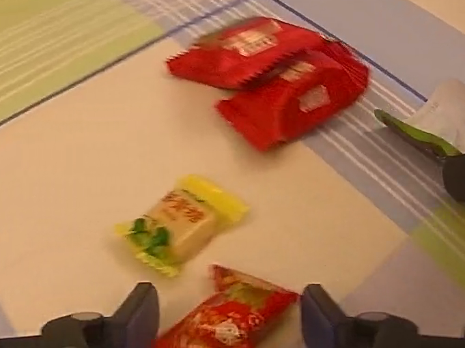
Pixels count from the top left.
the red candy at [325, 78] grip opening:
3.0 centimeters
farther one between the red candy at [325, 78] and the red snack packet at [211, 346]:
the red candy
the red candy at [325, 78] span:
6.4 centimeters
